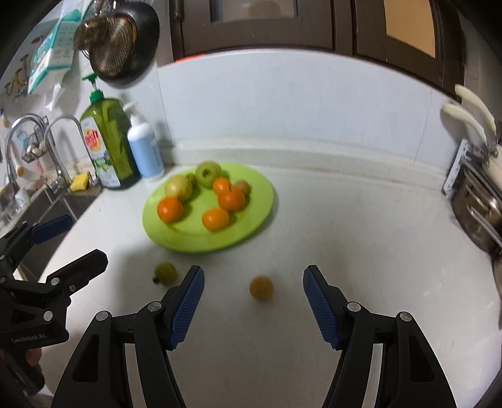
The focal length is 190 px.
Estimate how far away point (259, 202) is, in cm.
29.7
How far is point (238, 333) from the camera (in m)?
0.172
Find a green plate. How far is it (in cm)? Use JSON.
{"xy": [185, 235], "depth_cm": 26.0}
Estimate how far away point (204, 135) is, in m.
0.395
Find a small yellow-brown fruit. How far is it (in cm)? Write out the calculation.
Location: (260, 287)
Edge pixels: (249, 288), (273, 288)
Size in pixels = 273 - 249 = 24 px
Actual size ≈ 2.5 cm
Distance from the camera = focal length × actual size / size in pixels = 190 × 2.5 / 24 = 19.8 cm
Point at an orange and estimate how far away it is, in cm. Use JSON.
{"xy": [169, 208], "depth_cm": 26.7}
